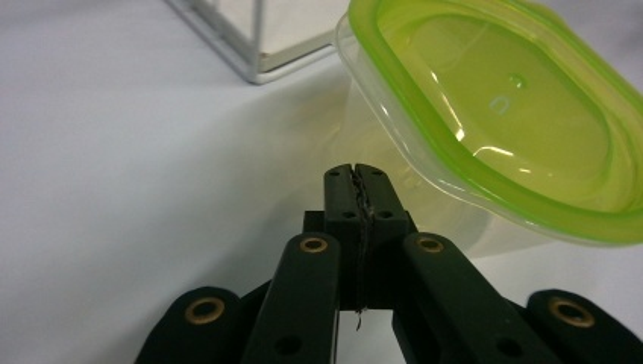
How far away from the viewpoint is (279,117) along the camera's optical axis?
14.9cm

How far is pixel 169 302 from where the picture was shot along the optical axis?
0.104m

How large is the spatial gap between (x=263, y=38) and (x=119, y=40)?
0.219 feet

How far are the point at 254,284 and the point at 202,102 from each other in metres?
0.082

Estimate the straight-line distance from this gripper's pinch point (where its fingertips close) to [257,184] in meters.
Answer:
0.039

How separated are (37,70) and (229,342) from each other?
0.491ft

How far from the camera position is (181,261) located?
0.110 meters

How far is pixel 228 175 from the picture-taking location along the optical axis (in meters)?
0.130

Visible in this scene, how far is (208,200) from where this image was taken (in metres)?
0.123

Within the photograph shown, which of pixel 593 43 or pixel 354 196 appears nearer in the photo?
pixel 354 196

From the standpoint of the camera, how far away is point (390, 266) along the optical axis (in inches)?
3.13

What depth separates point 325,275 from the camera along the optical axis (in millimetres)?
63

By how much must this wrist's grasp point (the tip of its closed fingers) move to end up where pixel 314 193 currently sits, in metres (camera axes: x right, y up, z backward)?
(-0.012, 0.003, -0.020)

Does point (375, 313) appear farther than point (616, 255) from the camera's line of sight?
No

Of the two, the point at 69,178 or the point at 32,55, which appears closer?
the point at 69,178

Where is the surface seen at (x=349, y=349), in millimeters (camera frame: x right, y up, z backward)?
(9, -55, -107)

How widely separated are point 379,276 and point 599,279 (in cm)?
12.3

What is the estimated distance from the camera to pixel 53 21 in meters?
0.149

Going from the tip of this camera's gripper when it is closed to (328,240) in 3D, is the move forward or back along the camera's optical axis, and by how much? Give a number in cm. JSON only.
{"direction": "back", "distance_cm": 4.1}

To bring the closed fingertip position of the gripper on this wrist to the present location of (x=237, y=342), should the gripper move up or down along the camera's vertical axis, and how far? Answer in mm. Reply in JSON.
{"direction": "down", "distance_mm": 19}

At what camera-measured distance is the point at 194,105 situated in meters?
0.142

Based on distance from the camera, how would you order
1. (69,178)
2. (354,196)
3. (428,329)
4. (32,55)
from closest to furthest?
(428,329)
(354,196)
(69,178)
(32,55)

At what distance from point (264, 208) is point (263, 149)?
0.090 ft

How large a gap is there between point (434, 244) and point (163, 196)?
0.314ft

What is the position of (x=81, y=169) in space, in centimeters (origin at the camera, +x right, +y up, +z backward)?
(-8.7, 0.5, -11.9)

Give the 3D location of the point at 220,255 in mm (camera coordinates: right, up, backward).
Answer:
(-35, -25, -114)

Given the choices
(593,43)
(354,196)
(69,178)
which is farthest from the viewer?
(593,43)
